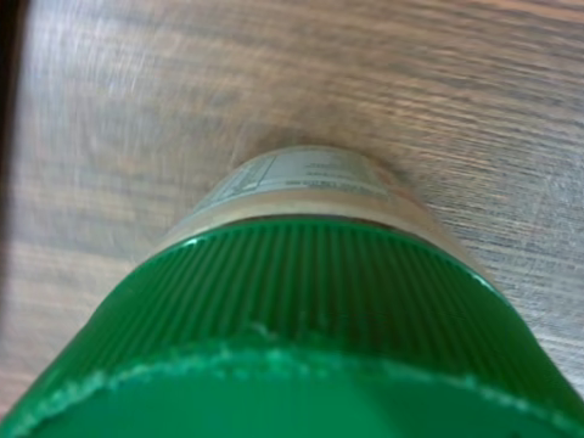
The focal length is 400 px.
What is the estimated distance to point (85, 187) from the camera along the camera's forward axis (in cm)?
11.3

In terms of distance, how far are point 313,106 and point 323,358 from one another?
0.244 ft

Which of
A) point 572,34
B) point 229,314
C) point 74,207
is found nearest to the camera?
point 229,314

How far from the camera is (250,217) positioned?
0.068 metres

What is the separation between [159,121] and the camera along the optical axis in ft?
0.345

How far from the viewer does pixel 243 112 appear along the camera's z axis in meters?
0.103

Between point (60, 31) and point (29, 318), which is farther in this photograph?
point (29, 318)

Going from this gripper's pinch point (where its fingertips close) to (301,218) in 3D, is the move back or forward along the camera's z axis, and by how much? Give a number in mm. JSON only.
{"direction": "back", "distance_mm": 30}

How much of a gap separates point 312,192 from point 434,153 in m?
0.045

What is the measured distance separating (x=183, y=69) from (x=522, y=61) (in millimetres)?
85

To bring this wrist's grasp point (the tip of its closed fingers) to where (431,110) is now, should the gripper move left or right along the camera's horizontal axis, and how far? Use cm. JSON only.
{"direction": "right", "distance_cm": 3.3}

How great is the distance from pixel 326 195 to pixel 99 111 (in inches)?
2.73

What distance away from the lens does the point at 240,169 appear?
0.104m

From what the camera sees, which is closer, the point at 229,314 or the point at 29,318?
the point at 229,314

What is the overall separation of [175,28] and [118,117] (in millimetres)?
28

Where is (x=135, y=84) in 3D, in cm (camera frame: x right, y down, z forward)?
(-4.0, -3.5, 10.3)

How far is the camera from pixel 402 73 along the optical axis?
9.8cm

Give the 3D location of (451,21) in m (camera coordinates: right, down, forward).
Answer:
(0.039, -0.048, 0.093)

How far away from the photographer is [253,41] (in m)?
0.098

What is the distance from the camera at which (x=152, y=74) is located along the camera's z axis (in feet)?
0.334

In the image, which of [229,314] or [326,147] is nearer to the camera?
[229,314]

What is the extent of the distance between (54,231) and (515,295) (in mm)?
138

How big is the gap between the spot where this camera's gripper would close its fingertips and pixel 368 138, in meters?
0.059

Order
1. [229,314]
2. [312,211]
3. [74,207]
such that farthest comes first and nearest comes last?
[74,207]
[312,211]
[229,314]

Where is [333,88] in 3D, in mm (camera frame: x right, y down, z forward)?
(11, -33, 100)

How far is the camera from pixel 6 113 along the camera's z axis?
0.352ft

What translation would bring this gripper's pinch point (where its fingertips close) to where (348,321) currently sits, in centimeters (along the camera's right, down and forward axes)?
(0.3, -2.3, -4.9)
